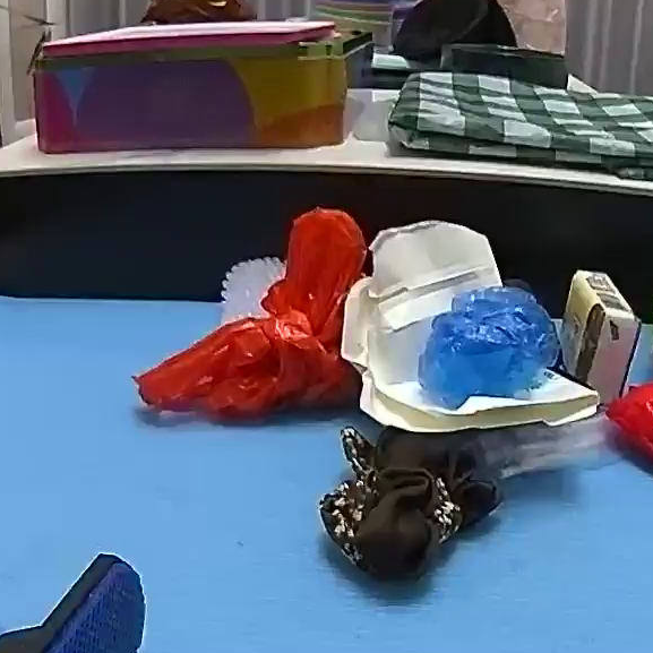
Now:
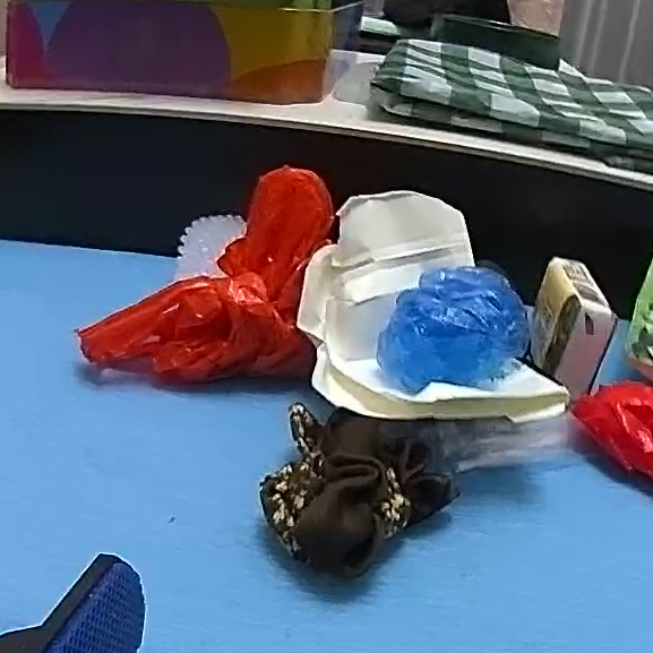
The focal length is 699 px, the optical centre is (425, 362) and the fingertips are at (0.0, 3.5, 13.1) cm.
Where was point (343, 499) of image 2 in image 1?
[399, 508]
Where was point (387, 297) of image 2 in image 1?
[423, 322]
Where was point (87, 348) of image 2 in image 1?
[145, 392]
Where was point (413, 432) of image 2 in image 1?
[457, 444]
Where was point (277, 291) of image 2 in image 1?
[320, 325]
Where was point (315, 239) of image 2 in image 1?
[351, 273]
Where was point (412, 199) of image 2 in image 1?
[438, 228]
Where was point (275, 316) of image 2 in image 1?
[320, 349]
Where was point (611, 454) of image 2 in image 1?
[645, 449]
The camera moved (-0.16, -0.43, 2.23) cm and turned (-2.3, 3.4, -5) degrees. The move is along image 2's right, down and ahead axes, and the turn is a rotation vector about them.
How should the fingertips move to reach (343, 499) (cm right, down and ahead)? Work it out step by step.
Match in image 1: (399, 508)
Lens distortion: small
With the camera's turn undone = (399, 508) rotated by (2.3, -3.4, 5) degrees = (346, 475)
Parallax in y = 475 - 499 = -24 px
Pixels from centre = 475 - 362 = 113 px
Depth = (focal length · move down - pixels from centre · move ahead) / parallax = (699 · (-0.43) - 113 · 2.23) / (-24) = (-300.57 - 251.99) / (-24) = -552.56 / (-24) = 23.0 cm
Right of the camera = (x - centre x) · depth / focal length = (343 - 425) · 23.0 / 699 = -2.7 cm
Down from the camera = (y - centre y) · depth / focal length = (499 - 362) · 23.0 / 699 = 4.5 cm
From the fingertips = (right, down, depth) - fingertips = (-2.7, 4.5, 23.0) - (0.0, 3.5, 13.1) = (-2.7, 1.0, 9.9) cm
Would closing now pinch that exact spot? no
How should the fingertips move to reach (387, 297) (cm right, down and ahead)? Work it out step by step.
Match in image 1: (423, 322)
Lens distortion: small
With the camera's turn undone = (423, 322) rotated by (2.3, -3.4, 5) degrees = (386, 292)
Parallax in y = 292 - 297 = -5 px, too small to triangulate
Depth ≈ 32.4 cm
Right of the camera = (x - centre x) · depth / focal length = (387 - 425) · 32.4 / 699 = -1.8 cm
Down from the camera = (y - centre y) · depth / focal length = (297 - 362) · 32.4 / 699 = -3.0 cm
From the fingertips = (right, down, depth) - fingertips = (-1.8, -3.0, 32.4) - (0.0, 3.5, 13.1) = (-1.8, -6.5, 19.3) cm
Would closing now pinch that exact spot? no
